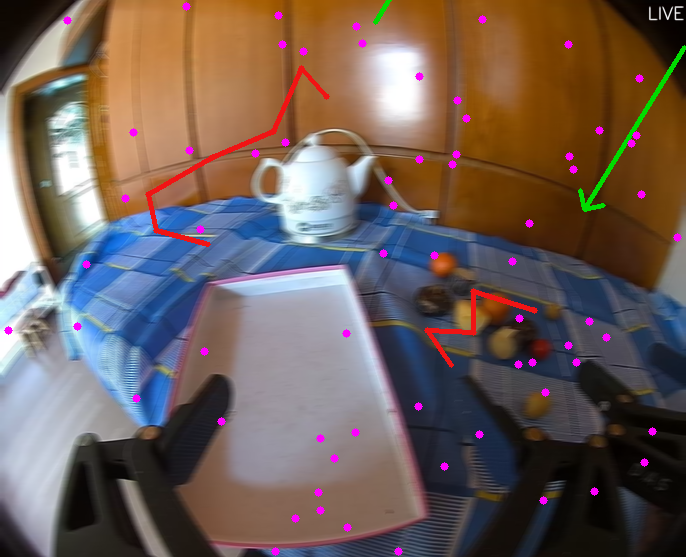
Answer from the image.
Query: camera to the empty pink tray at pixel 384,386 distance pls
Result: 20.2cm.
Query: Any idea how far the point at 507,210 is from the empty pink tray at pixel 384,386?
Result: 52.0cm.
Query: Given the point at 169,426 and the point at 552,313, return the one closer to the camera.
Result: The point at 169,426.
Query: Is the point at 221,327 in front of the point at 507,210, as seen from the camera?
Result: Yes.
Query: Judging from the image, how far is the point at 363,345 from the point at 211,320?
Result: 18.7cm.
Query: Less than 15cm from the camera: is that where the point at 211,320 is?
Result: No.
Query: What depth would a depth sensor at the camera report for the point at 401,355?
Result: 24.5cm.
